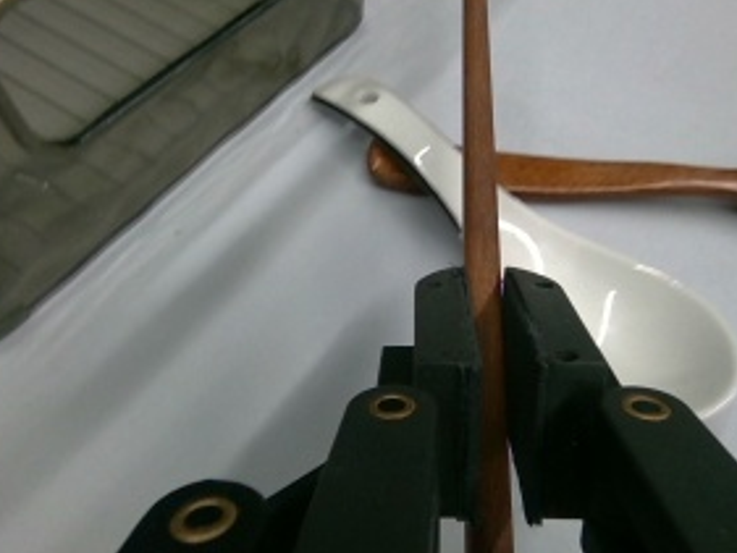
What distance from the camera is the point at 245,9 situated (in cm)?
14.2

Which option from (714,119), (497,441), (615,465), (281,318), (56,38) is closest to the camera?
(615,465)

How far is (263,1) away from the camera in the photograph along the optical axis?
0.14m

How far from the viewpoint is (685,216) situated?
0.16 meters

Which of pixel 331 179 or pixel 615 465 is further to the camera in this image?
pixel 331 179

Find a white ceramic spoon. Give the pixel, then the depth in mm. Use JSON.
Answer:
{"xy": [612, 315], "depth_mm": 130}

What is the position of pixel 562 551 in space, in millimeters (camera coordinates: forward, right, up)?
(105, 37, -53)

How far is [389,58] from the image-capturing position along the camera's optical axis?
0.18 meters

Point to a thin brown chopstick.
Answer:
[481, 124]

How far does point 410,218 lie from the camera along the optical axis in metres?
0.15

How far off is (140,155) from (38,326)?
44 mm

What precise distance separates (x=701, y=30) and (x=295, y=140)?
162mm

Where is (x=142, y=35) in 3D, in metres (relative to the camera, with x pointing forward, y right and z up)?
(0.123, -0.046, 0.050)

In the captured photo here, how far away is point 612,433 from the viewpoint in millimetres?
63

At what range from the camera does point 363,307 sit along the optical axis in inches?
5.49

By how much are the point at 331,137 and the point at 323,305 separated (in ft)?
0.18

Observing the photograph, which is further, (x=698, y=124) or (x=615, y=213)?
(x=698, y=124)

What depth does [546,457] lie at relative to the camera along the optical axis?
7.3cm

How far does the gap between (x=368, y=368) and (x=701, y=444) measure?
0.08 meters
